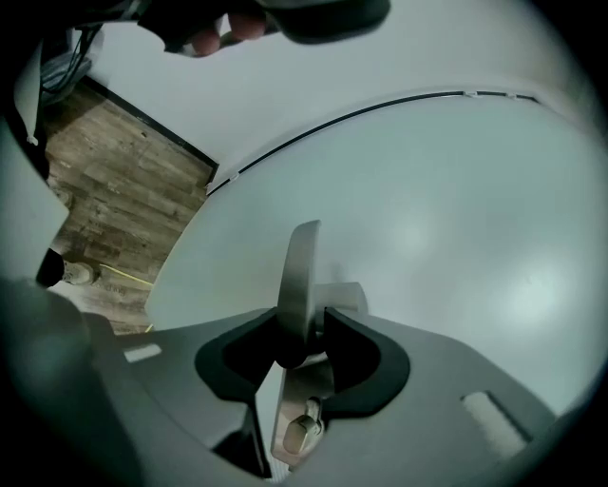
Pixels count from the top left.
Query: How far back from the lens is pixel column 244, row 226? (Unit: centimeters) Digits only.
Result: 58.1
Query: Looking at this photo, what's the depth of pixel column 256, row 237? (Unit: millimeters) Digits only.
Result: 526
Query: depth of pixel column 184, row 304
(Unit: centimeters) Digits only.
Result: 64.1
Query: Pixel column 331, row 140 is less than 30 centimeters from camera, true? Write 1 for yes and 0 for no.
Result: 0
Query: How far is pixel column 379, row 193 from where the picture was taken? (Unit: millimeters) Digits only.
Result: 344
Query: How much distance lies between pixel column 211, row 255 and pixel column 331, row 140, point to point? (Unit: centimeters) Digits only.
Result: 75.9
